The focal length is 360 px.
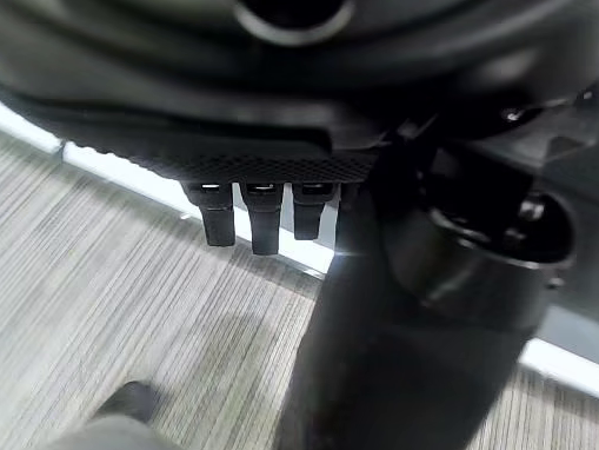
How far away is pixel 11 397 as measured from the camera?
0.514m

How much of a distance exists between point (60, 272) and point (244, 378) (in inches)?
14.23

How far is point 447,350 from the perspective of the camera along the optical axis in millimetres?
63

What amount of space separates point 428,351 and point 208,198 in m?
0.084

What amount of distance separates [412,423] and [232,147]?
63 millimetres

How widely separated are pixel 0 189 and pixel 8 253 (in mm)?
137

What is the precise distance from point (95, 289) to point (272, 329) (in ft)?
1.010

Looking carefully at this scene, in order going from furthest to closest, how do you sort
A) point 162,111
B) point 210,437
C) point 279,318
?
point 279,318, point 210,437, point 162,111

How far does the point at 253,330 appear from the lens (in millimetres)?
611

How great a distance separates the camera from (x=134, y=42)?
0.051 m

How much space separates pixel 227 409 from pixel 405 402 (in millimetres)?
562

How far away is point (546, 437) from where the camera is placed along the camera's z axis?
560mm

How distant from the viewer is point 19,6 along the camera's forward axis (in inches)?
1.90

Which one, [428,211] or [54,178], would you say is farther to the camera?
[54,178]

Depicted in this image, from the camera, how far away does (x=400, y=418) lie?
7.0 centimetres

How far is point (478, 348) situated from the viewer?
62mm

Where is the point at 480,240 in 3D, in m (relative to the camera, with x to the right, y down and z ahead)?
(0.029, 0.003, 0.059)

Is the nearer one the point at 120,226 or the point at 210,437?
the point at 210,437

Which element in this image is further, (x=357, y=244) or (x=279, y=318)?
(x=279, y=318)

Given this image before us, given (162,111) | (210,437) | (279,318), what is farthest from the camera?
(279,318)

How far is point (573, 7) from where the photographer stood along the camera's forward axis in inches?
1.80

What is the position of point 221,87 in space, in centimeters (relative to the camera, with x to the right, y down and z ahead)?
(-1.2, -2.1, 5.6)

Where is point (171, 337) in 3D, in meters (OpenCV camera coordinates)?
(-0.213, 0.187, 0.586)
